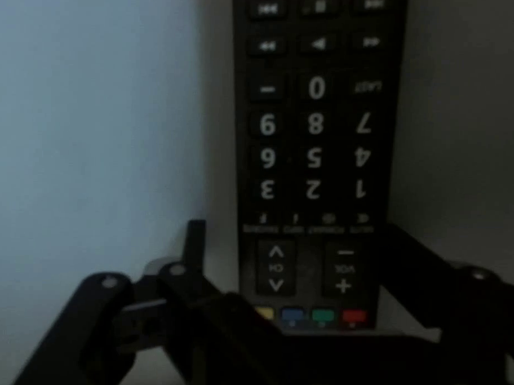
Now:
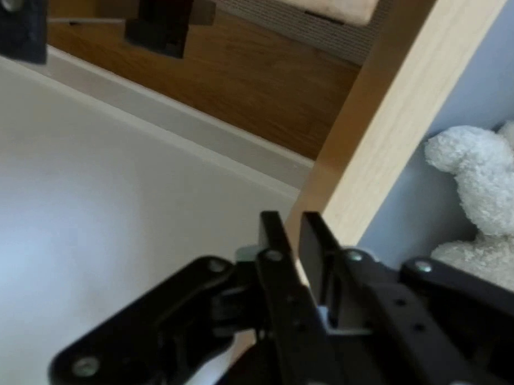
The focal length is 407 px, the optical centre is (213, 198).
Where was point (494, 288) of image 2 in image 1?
on the gripper
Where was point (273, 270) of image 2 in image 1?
on the gripper
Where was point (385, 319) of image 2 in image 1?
on the gripper
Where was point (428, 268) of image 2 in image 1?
on the gripper
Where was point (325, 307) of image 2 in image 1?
on the gripper
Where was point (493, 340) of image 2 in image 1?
on the gripper
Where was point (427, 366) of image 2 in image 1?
on the gripper
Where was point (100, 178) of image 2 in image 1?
out of view
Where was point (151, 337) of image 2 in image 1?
on the gripper
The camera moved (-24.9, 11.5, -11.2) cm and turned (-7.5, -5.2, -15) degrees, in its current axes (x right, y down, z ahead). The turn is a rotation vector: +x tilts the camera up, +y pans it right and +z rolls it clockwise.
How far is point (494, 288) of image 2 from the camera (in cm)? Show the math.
Match in image 1: it moves with the camera, so can't triangulate
Depth ≈ 11.0 cm
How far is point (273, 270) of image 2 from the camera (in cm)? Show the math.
Match in image 1: it moves with the camera, so can't triangulate
Depth ≈ 11.9 cm
